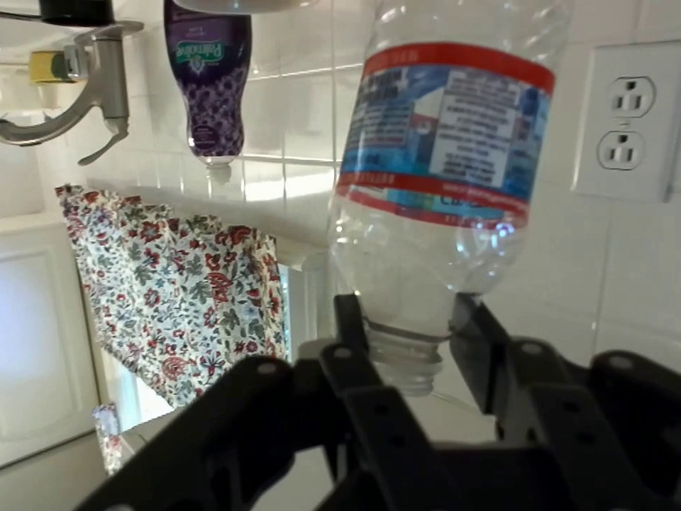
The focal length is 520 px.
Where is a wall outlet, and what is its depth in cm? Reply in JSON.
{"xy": [640, 73], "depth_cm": 37.1}
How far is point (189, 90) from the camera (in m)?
0.576
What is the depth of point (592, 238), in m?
0.421
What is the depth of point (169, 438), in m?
0.094
